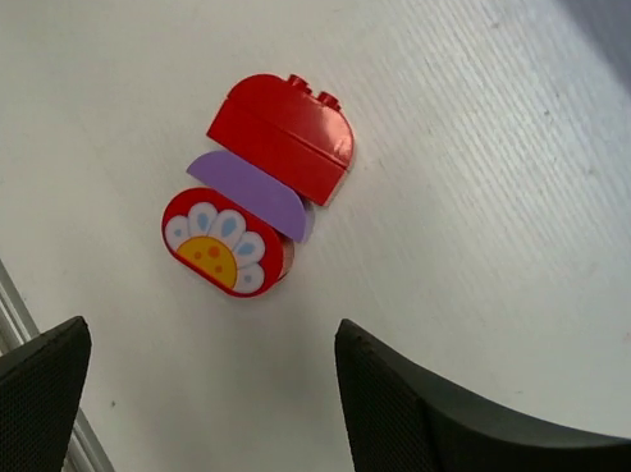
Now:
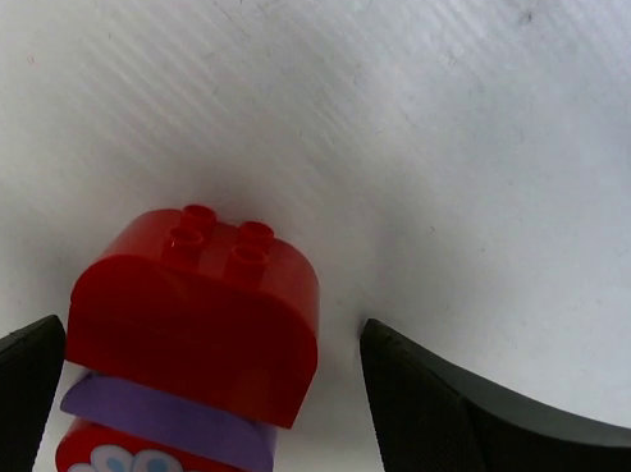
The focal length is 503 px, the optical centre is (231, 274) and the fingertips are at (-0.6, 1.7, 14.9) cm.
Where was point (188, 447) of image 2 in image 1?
[256, 211]
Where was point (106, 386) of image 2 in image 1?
[221, 159]
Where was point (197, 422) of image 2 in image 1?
[268, 193]
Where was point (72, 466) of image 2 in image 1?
[173, 217]
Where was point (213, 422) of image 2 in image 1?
[278, 195]
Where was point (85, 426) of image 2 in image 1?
[196, 186]
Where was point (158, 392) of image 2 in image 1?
[252, 167]
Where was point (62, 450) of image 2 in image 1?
[172, 204]
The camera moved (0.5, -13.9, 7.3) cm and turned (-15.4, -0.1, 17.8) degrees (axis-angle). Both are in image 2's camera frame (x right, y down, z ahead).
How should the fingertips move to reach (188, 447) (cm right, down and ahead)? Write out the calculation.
Match in image 1: (256, 211)
Lens distortion: small
With the camera's turn undone = (256, 211) rotated by (15.4, 0.1, -17.8) degrees = (215, 62)
Parallax in y = 62 − 447 = -385 px
Pixels from centre = 62 − 274 = -212 px
Depth = (focal length × move down − pixels from centre × move ahead) / parallax = (503 × (-13.9) − (-212) × 7.3) / (-385) = (-6991.7 − (-1547.6)) / (-385) = -5444.1 / (-385) = 14.1 cm
Right of the camera = (x − centre x) × depth / focal length = (188 − 231) × 14.1 / 503 = -1.2 cm
Down from the camera = (y − centre y) × depth / focal length = (447 − 274) × 14.1 / 503 = 4.8 cm
Offset = (right, down, depth) − fingertips = (-1.2, 4.8, 14.1) − (-0.6, 1.7, 14.9) = (-0.6, 3.1, -0.8) cm
If I closed now, would that point be between the fingertips? maybe
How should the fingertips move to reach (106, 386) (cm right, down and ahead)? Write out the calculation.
Match in image 1: (221, 159)
Lens distortion: small
With the camera's turn undone = (221, 159) rotated by (15.4, 0.1, -17.8) degrees = (160, 16)
Parallax in y = 16 − 386 = -370 px
Pixels from centre = 16 − 274 = -258 px
Depth = (focal length × move down − pixels from centre × move ahead) / parallax = (503 × (-13.9) − (-258) × 7.3) / (-370) = (-6991.7 − (-1883.4)) / (-370) = -5108.3 / (-370) = 13.8 cm
Right of the camera = (x − centre x) × depth / focal length = (106 − 231) × 13.8 / 503 = -3.4 cm
Down from the camera = (y − centre y) × depth / focal length = (386 − 274) × 13.8 / 503 = 3.1 cm
Offset = (right, down, depth) − fingertips = (-3.4, 3.1, 13.8) − (-0.6, 1.7, 14.9) = (-2.8, 1.4, -1.1) cm
If I closed now, would that point be between the fingertips? maybe
